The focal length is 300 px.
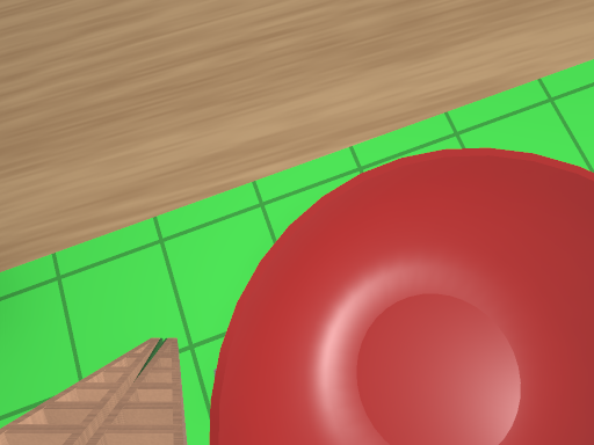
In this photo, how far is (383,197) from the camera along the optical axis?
123 millimetres

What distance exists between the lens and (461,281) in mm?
146

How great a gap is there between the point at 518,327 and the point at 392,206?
3.35 inches

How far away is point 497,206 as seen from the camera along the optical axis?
128 mm

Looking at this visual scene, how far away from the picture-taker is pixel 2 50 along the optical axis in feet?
0.60

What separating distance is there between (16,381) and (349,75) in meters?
0.24

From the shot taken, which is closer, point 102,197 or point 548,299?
point 548,299

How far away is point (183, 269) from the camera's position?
0.16 meters

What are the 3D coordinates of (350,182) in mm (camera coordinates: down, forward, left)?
(-14, 109, -20)

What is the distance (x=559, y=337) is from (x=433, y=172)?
9.9cm

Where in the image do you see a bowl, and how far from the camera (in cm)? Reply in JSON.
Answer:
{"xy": [421, 312], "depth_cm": 14.5}

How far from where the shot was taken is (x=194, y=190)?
0.16m

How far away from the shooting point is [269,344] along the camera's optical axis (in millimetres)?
122

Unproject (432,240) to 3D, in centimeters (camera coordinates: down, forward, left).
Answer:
(0.8, 14.2, -6.4)

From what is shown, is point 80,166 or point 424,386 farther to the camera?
point 80,166

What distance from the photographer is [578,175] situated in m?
0.11

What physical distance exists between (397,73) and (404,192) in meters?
0.09

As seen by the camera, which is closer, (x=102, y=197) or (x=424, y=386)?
(x=424, y=386)
